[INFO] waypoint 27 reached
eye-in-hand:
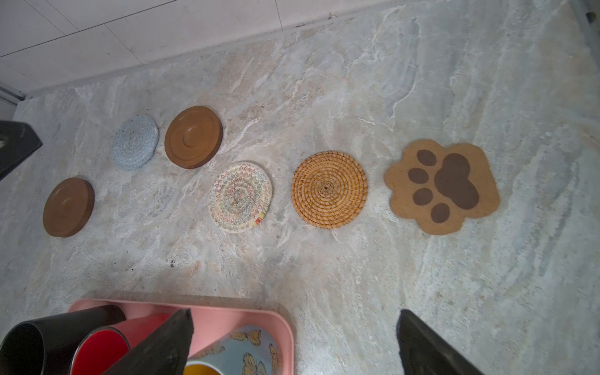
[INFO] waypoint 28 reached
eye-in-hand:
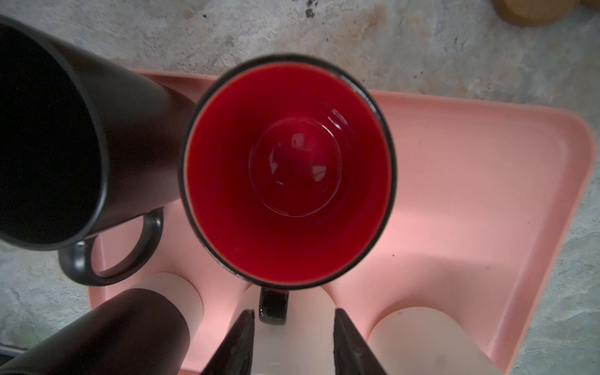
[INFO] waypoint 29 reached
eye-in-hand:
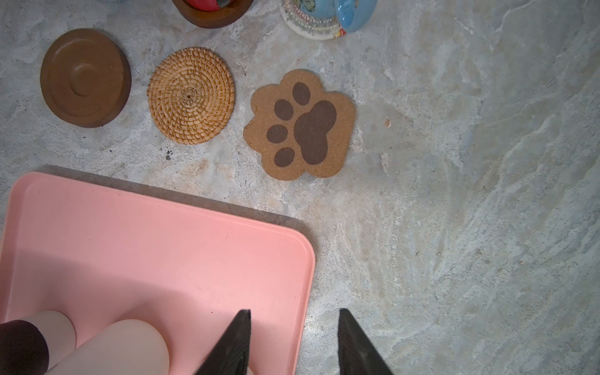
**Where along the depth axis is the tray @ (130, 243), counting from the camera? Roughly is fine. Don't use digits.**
twenty-six centimetres

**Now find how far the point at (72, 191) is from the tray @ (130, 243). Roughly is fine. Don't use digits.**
ten centimetres

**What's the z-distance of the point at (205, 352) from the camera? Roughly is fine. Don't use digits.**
twenty-five centimetres

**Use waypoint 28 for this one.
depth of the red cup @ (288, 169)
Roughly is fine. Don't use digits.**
fifteen centimetres

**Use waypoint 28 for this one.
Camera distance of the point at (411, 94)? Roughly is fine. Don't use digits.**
fifteen centimetres

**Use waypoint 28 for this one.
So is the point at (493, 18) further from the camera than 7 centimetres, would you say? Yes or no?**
yes

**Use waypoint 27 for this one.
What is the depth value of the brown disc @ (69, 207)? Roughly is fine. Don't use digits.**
forty-one centimetres

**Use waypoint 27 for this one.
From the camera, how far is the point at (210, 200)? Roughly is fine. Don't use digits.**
thirty-four centimetres

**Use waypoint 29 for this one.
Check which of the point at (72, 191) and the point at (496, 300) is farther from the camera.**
the point at (72, 191)

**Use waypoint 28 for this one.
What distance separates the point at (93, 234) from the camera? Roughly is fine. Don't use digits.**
nine centimetres

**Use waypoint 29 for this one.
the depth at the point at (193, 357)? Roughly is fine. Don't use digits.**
twenty-five centimetres

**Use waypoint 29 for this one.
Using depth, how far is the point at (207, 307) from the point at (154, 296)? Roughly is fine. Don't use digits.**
seven centimetres

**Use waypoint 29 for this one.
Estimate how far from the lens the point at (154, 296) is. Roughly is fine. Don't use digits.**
twenty-six centimetres

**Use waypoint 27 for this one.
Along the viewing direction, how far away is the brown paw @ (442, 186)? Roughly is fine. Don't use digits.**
twenty-seven centimetres

